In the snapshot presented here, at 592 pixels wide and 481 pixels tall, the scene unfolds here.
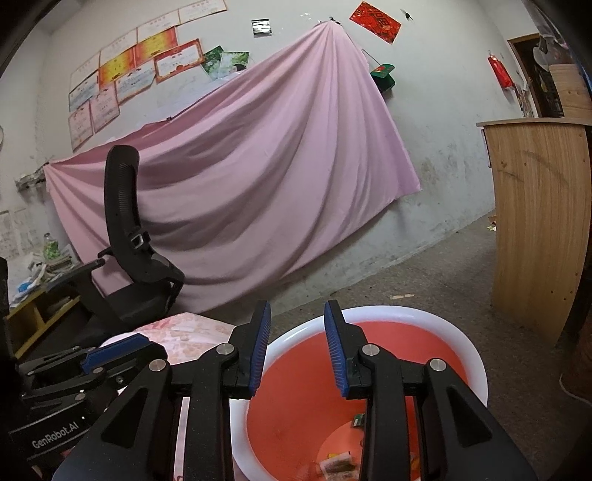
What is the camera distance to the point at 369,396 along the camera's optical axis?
62 mm

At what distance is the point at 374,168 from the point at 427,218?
0.524 metres

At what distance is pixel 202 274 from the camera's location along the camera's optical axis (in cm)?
101.7

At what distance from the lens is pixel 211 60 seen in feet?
2.732

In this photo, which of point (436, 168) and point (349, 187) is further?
point (436, 168)

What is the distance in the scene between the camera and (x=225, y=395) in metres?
0.061

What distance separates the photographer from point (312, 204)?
1.050 m

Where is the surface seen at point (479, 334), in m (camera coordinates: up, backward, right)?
(-0.338, -0.608, 0.717)

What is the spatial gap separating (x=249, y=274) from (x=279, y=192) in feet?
1.357

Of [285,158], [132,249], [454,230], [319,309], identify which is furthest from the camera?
[454,230]

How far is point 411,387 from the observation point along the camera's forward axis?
0.208ft

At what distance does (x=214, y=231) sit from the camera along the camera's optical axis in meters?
1.010

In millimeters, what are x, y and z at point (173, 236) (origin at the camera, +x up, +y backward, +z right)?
(50, -957, -562)

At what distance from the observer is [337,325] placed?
9.8 cm

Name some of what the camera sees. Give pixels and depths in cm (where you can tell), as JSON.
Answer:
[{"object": "wood-grain cabinet", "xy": [537, 222]}, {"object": "black chair", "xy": [130, 259], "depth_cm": 54.8}, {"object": "soft pink sheet", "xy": [241, 185], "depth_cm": 97.3}]

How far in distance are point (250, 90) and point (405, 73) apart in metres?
0.983

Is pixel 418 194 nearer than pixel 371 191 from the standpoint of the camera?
No

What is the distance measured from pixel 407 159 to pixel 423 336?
104.1 cm
